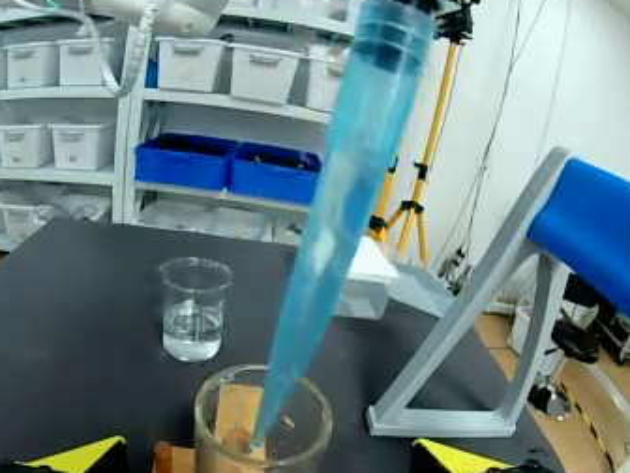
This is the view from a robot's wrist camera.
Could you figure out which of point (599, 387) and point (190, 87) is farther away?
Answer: Point (599, 387).
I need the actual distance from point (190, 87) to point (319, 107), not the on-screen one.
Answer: 1.8 feet.
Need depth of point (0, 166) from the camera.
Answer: 5.2 feet.
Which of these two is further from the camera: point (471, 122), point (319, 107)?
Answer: Point (471, 122).
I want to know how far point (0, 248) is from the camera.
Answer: 5.5 feet.
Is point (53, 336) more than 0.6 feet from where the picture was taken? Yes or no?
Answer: Yes.
